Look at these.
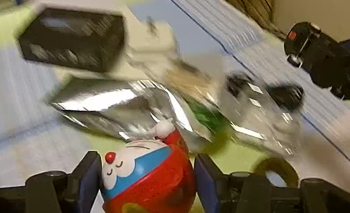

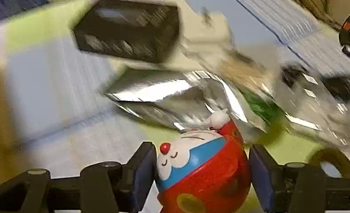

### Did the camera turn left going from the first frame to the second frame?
yes

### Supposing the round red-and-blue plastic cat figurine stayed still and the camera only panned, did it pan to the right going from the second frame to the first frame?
yes

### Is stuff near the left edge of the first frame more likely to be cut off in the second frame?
no

